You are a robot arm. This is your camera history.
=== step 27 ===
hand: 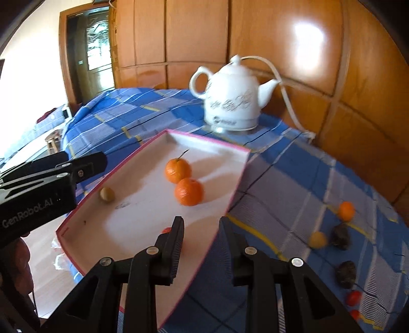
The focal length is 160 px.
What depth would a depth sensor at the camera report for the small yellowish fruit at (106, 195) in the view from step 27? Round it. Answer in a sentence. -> The camera sees the small yellowish fruit at (106, 195) in the view from step 27 at a depth of 21 cm.
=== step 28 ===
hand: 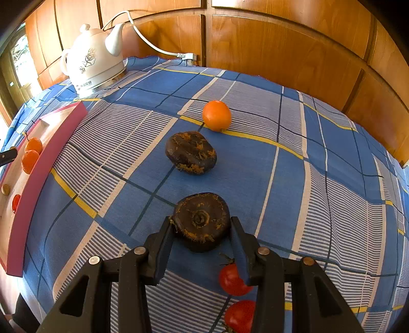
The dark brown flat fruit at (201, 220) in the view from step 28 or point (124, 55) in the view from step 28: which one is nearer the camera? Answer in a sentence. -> Comparing how far the dark brown flat fruit at (201, 220) in the view from step 28 and point (124, 55) in the view from step 28 are from the camera, the nearer is the dark brown flat fruit at (201, 220) in the view from step 28.
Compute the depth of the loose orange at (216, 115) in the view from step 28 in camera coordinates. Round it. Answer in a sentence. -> Along the camera's viewing axis, the loose orange at (216, 115) in the view from step 28 is 16 cm out.
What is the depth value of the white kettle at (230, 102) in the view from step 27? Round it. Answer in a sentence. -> Measured from the camera, the white kettle at (230, 102) in the view from step 27 is 32 cm away.
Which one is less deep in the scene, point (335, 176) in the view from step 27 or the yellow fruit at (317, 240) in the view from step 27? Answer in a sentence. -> For point (335, 176) in the view from step 27 versus the yellow fruit at (317, 240) in the view from step 27, closer to the camera is the yellow fruit at (317, 240) in the view from step 27.
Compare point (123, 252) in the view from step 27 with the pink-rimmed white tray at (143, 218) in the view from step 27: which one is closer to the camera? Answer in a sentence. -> Looking at point (123, 252) in the view from step 27 and the pink-rimmed white tray at (143, 218) in the view from step 27, what sits nearer the lens is point (123, 252) in the view from step 27.
